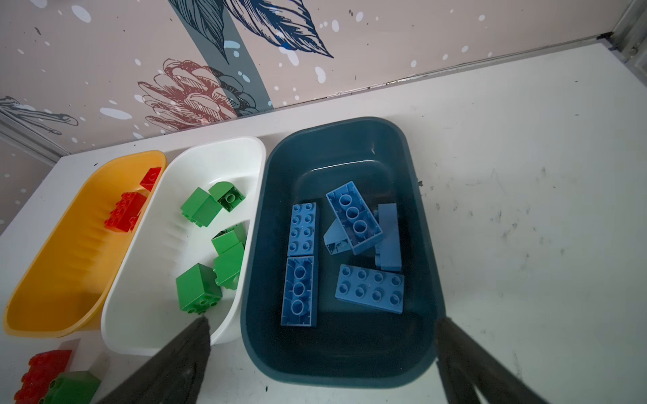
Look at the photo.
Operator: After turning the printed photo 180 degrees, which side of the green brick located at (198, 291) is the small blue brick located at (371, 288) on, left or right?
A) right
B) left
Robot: B
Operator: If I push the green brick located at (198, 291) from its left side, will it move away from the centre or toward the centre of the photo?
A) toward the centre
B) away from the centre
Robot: A
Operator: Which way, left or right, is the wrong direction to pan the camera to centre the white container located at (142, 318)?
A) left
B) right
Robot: B
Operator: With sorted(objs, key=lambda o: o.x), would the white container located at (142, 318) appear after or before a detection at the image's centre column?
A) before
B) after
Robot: A
